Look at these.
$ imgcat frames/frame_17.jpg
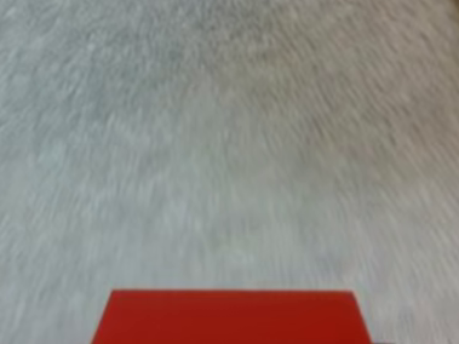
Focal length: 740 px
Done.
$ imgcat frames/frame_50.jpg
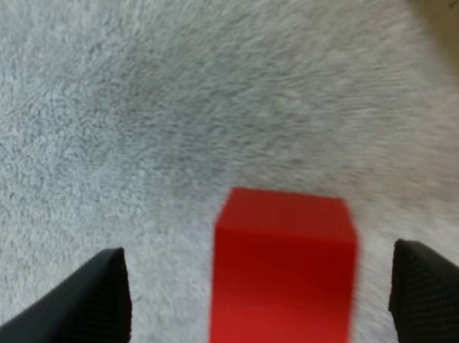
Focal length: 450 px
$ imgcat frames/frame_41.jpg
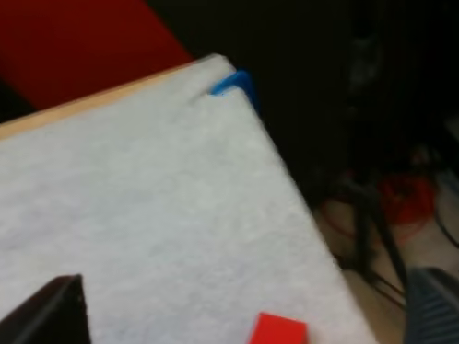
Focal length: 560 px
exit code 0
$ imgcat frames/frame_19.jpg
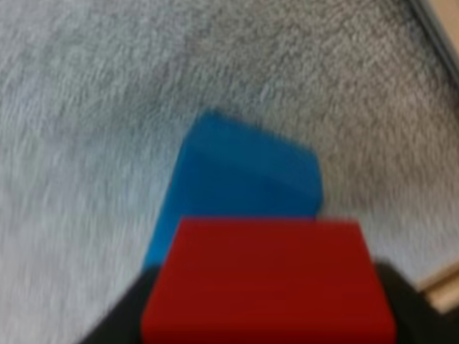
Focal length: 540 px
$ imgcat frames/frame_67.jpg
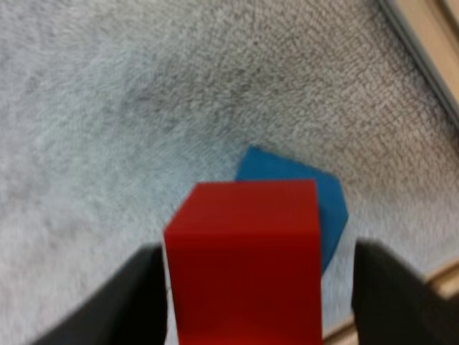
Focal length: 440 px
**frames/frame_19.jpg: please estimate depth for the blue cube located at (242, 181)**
16.2 centimeters.

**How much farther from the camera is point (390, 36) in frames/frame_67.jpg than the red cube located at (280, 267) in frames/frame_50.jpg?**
4.2 centimeters.

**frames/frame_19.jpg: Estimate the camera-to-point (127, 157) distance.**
19.6 centimeters.

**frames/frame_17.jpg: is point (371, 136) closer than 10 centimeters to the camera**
No.

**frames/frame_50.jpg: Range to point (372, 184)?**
15.6 centimeters.

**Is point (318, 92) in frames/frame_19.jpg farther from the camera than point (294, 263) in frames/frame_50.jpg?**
Yes.

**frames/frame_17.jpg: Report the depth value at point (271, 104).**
23.2 centimeters.

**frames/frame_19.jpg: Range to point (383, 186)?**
19.2 centimeters.

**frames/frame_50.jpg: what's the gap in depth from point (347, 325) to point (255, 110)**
3.3 centimeters.

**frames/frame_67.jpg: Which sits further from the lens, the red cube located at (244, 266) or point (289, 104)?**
Point (289, 104).

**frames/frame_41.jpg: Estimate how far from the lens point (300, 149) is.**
136.8 centimeters.

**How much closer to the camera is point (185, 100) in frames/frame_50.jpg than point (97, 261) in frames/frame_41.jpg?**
38.9 centimeters.

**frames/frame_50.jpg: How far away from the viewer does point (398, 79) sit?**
15.0 centimeters.

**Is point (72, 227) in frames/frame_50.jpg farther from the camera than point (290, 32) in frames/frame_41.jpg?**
No.

